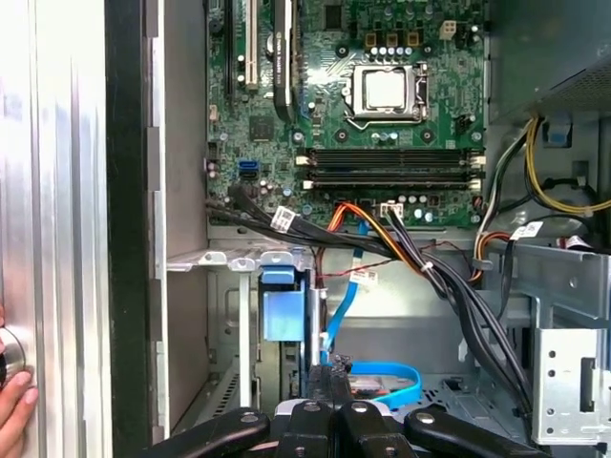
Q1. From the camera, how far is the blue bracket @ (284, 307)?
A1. 20.0 cm

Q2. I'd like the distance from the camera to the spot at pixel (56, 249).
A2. 36.5 cm

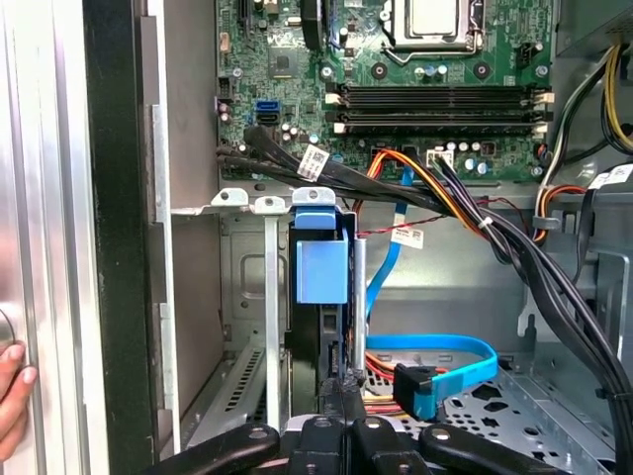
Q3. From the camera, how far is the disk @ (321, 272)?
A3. 16.2 cm

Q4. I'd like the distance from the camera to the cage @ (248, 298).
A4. 32.0 cm

